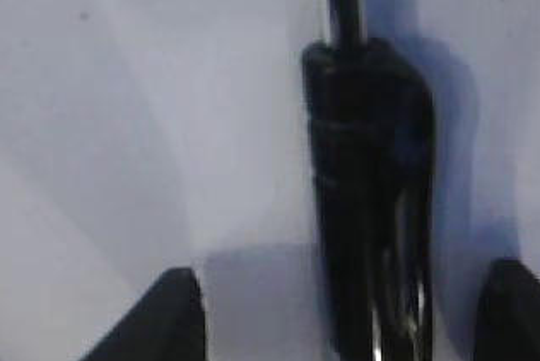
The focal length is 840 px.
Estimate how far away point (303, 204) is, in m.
0.113
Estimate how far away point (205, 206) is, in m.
0.115
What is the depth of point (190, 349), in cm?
10.6
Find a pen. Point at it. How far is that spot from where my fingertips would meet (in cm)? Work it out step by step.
Where the fingertips would meet: pixel (335, 289), depth ≈ 12.1 cm
Pen: pixel (368, 100), depth ≈ 9.8 cm
Forward = object depth − fingertip depth = 9.8 − 12.1 = -2.3 cm
Right of the fingertips ≈ 0.4 cm
Down from the fingertips ≈ -2.7 cm
Distance = √(forward² + right² + down²) = √((-2.3)² + 0.4² + (-2.7)²) = 3.6 cm
